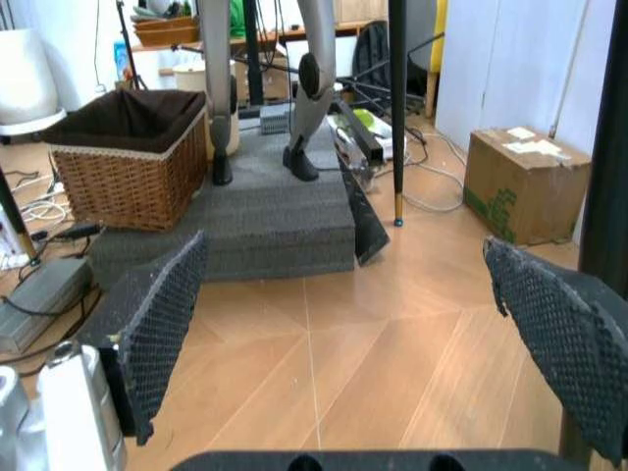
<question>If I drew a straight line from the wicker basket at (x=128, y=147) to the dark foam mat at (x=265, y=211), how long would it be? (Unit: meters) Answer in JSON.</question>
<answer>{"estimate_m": 0.400}</answer>
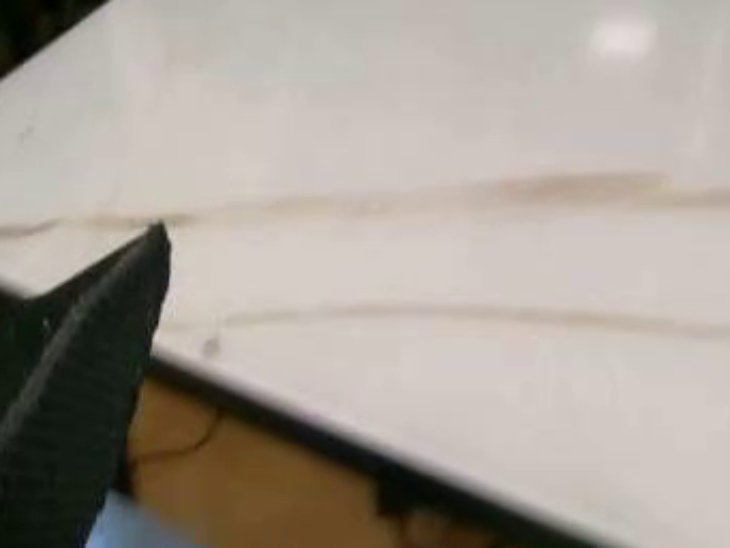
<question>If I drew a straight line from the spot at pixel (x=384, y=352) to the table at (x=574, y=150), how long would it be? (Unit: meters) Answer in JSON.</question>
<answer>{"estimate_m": 0.162}</answer>
